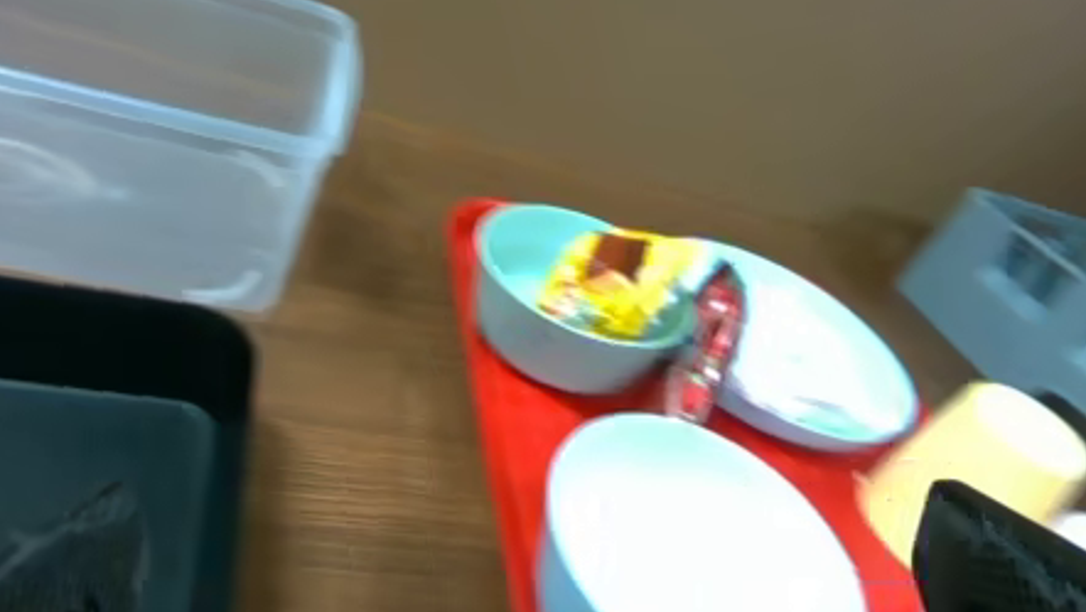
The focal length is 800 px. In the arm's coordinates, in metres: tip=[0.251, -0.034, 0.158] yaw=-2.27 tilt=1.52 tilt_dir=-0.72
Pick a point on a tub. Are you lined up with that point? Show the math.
Tub: pixel (42, 114)
Going straight down, the gripper lands: below the picture
Gap right in the picture ≈ -0.161 m
Gap up in the picture ≈ 0.211 m
Picture right, in the arm's axes = (cos(yaw), sin(yaw)) = (cos(-2.27), sin(-2.27)) = (-0.644, -0.765)
Picture up, in the arm's axes = (-sin(yaw), cos(yaw)) = (0.765, -0.644)
Move = gap right × picture right + gap up × picture up = -0.161 × (-0.644, -0.765) + 0.211 × (0.765, -0.644) = (0.265, -0.013) m
Target = tip + move = (0.251, -0.034) + (0.265, -0.013) = (0.516, -0.047) m
Length of the move = √(0.265² + (-0.013)²) = 0.265 m
Lined up (within 0.02 m)? 0.265 ≥ 0.02, so no
